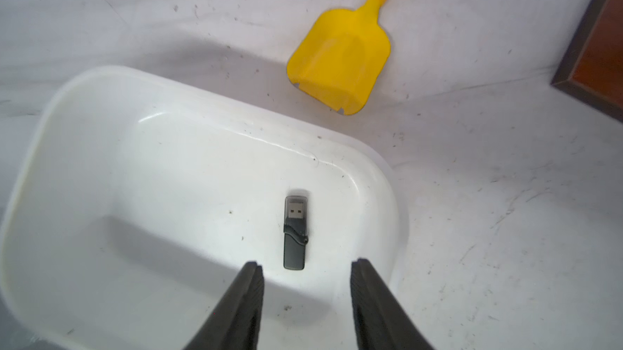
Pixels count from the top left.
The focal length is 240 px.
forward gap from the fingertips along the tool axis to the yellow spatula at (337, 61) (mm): 138
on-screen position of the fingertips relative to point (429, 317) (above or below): above
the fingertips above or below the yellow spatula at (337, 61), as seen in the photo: below
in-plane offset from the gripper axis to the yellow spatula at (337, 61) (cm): right by 2.6 / up by 5.6
